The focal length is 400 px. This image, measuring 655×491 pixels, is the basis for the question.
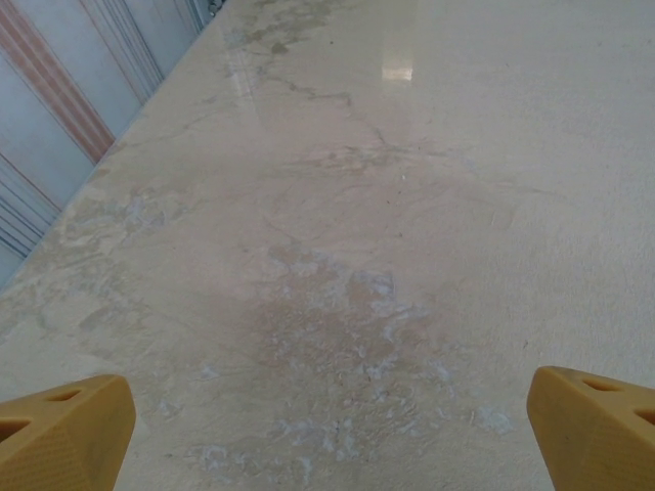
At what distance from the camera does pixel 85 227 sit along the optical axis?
0.257 meters

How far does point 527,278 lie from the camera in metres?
0.198

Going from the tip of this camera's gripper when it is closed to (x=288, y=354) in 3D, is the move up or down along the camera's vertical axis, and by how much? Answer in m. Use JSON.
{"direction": "down", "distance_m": 0.019}

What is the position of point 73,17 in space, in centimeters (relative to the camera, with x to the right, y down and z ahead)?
(-20.4, -18.3, 32.1)

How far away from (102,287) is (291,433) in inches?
5.47

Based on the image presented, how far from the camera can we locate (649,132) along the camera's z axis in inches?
9.56

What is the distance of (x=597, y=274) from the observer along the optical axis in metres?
0.195

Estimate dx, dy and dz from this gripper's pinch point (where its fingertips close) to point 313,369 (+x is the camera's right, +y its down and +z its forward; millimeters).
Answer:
(-5, 25, 92)

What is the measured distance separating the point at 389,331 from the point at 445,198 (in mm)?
89

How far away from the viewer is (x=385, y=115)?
0.284 m

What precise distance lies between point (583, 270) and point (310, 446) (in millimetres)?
156

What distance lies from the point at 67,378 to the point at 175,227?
9.9cm

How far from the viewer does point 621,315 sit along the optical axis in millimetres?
182

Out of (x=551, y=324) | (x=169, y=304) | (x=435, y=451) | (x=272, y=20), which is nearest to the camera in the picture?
(x=435, y=451)

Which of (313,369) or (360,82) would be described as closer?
(313,369)

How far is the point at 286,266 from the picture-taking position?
8.69 inches

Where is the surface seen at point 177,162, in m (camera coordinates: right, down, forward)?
(-0.104, -0.057, 0.283)

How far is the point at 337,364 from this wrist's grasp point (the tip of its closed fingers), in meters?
0.095

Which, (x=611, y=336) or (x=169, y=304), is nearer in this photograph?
(x=611, y=336)

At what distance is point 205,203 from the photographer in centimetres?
25.6

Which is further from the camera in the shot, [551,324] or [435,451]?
[551,324]

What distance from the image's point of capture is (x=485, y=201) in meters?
0.229

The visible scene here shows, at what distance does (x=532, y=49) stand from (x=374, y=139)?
156mm

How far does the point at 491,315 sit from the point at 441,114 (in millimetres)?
152

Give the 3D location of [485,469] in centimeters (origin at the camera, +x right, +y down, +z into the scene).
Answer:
(6.3, 8.8, 15.4)

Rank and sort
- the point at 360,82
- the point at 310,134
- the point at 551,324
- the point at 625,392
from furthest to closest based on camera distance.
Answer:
the point at 360,82 → the point at 310,134 → the point at 551,324 → the point at 625,392

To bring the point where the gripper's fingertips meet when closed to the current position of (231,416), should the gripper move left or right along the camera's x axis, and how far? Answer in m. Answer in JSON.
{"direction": "left", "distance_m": 0.042}
